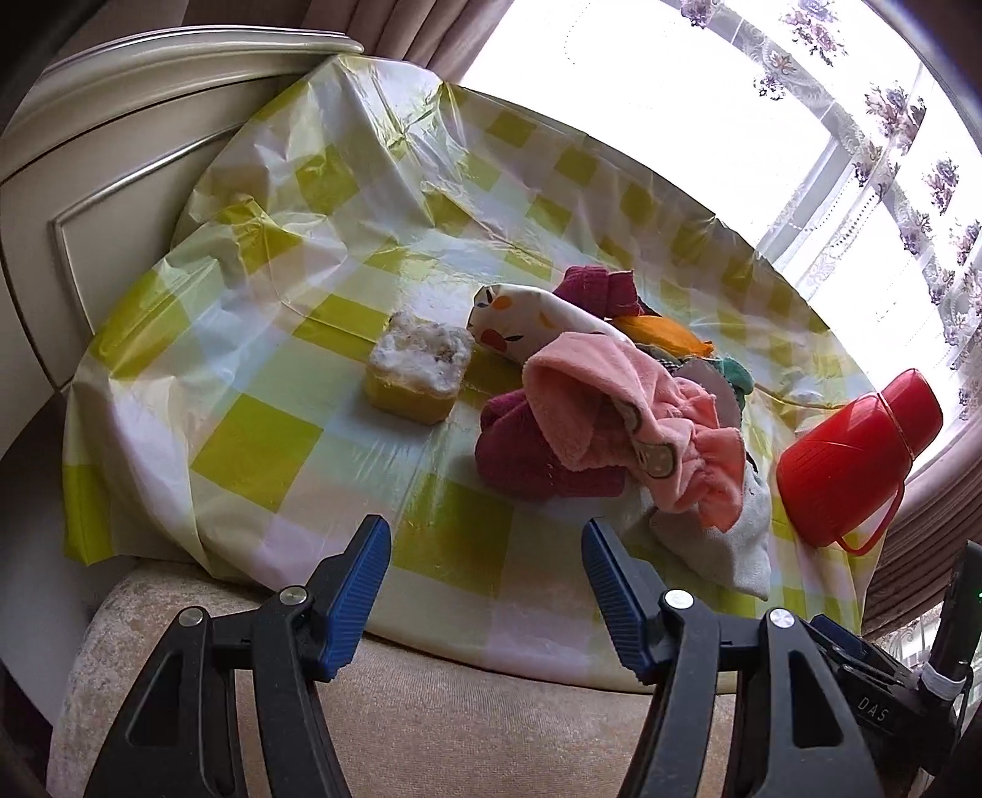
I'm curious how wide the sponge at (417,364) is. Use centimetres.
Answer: 5.4cm.
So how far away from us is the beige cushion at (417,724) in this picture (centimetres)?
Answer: 10.8cm.
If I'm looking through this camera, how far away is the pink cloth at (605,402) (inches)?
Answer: 6.1in.
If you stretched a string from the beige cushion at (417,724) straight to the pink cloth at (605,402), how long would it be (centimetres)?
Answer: 15.2cm.
